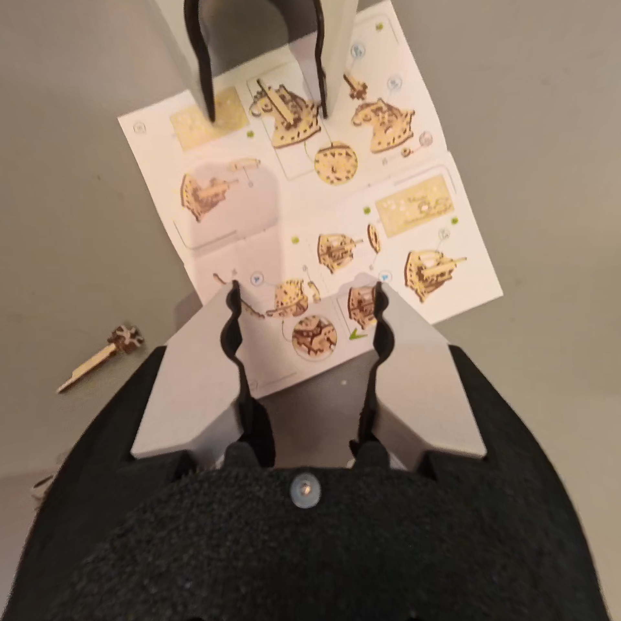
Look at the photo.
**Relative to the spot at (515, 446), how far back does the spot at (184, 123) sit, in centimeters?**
8.7 centimeters

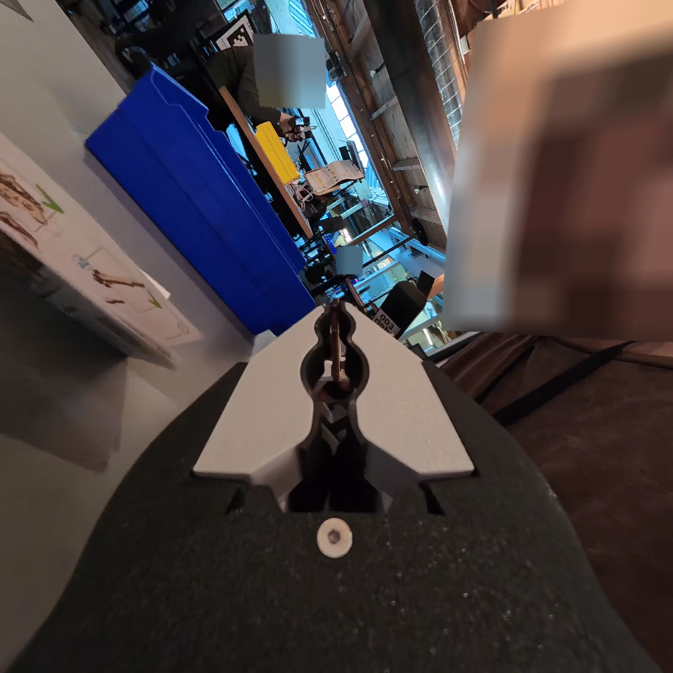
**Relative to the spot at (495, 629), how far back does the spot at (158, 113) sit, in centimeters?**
23.3 centimeters

